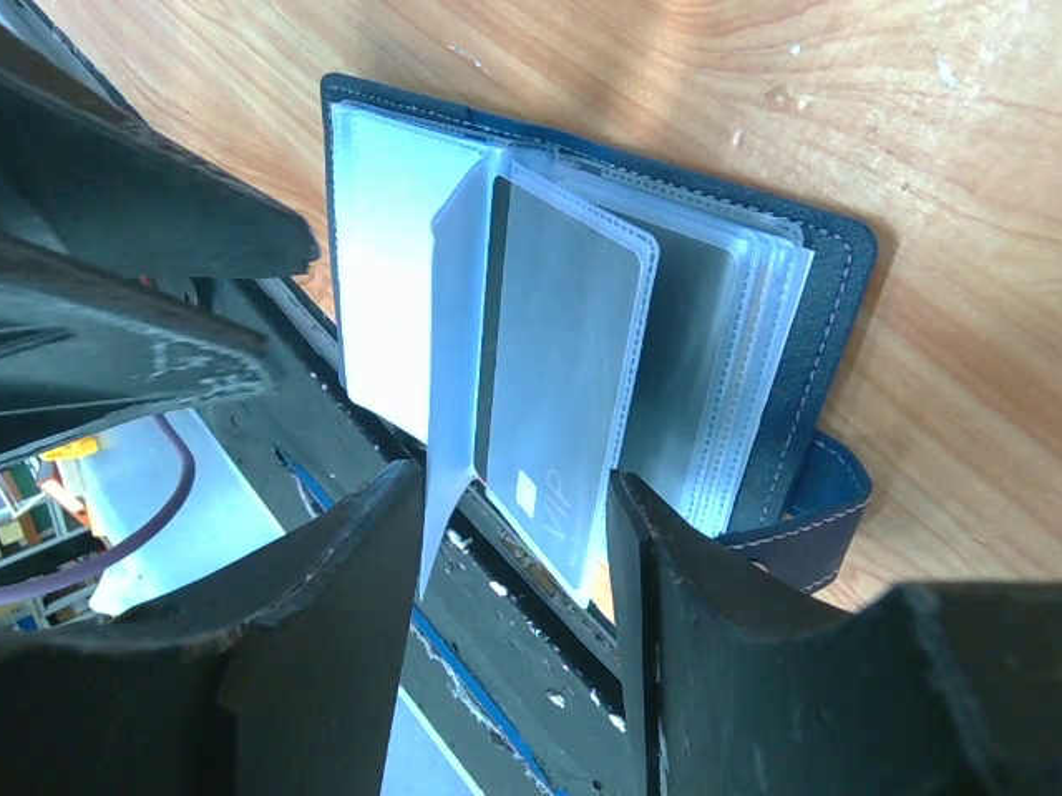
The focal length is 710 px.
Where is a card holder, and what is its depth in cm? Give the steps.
Pixel: (565, 364)
Edges: (590, 576), (599, 145)
Span in the image = sqrt((599 - 590)^2 + (576 - 145)^2) = 431 px
Physical span: about 9.7 cm
Distance from the camera = focal length * physical span / span in the image = 710 * 9.7 / 431 = 16.0 cm
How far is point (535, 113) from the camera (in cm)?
16.6
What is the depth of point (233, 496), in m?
0.419
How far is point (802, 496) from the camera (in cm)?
14.6
